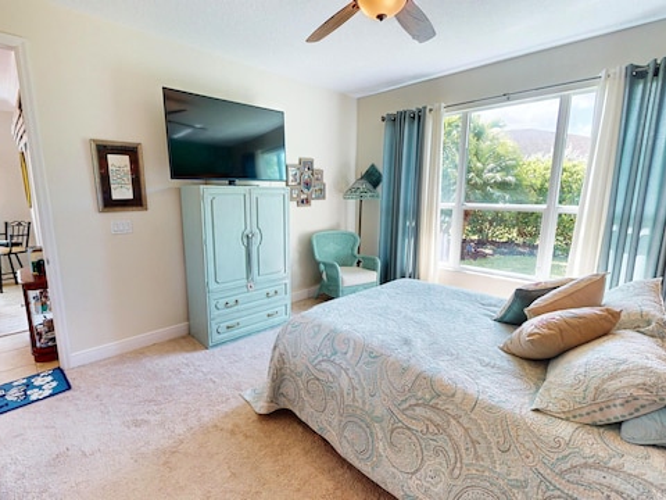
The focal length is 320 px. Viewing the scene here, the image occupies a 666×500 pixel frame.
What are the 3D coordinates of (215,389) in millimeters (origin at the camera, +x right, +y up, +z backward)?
(-821, -964, -2188)

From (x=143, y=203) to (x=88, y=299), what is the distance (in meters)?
0.86

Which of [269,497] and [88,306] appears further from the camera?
[88,306]

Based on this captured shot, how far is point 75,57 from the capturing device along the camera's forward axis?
7.07ft

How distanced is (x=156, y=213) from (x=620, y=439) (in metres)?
3.02

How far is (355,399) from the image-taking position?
4.95 ft

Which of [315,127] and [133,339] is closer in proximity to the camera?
[133,339]

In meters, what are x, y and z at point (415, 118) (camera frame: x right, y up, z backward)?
(0.89, 1.46, -3.68)

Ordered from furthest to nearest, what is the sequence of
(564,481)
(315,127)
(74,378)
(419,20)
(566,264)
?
1. (315,127)
2. (566,264)
3. (74,378)
4. (419,20)
5. (564,481)

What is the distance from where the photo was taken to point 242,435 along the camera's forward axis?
1791 mm

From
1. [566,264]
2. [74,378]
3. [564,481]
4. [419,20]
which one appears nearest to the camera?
[564,481]

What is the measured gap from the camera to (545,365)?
4.71 feet

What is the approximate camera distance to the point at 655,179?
8.55 feet

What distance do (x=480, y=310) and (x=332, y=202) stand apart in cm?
256

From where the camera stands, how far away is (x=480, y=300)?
2232 mm

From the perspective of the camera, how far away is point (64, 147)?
217 centimetres

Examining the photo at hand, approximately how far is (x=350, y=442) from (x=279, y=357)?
1.97ft

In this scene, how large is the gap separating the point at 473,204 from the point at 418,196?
1.91ft

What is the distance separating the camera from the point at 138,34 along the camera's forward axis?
2404mm

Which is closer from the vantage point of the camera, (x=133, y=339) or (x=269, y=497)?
(x=269, y=497)

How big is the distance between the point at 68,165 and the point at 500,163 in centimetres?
380

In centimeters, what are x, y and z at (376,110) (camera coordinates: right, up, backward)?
(53, 176, -413)

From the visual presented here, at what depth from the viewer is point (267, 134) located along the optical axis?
300cm
